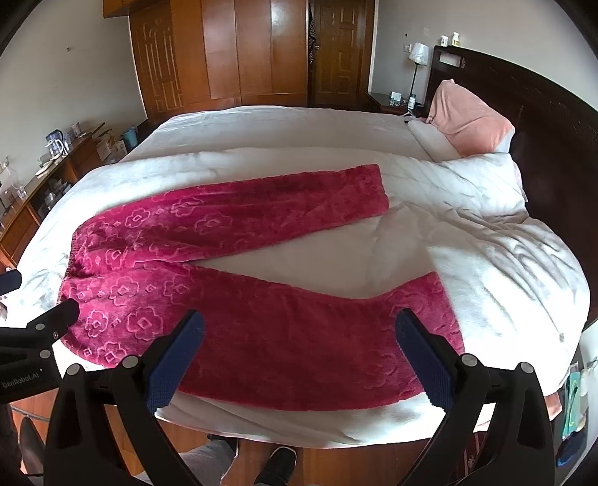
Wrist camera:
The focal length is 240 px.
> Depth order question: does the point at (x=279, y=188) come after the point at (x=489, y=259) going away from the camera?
yes
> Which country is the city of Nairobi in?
Kenya
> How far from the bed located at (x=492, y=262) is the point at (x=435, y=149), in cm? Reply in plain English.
As the crow flies, the point at (x=435, y=149) to the bed located at (x=492, y=262) is 84.8 cm.
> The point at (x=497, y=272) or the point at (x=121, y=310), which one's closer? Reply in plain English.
Checking the point at (x=121, y=310) against the point at (x=497, y=272), the one with less depth is the point at (x=497, y=272).
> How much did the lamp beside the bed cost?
I can't tell its price from a photo.
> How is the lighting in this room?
Bright and fairly even
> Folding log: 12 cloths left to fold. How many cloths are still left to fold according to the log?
12 cloths
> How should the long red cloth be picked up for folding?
Grip it gently by its edges or corners and lift slowly so it doesn't bunch up.
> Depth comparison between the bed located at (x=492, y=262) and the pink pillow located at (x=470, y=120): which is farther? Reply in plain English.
Out of the bed located at (x=492, y=262) and the pink pillow located at (x=470, y=120), the one further from the camera is the pink pillow.
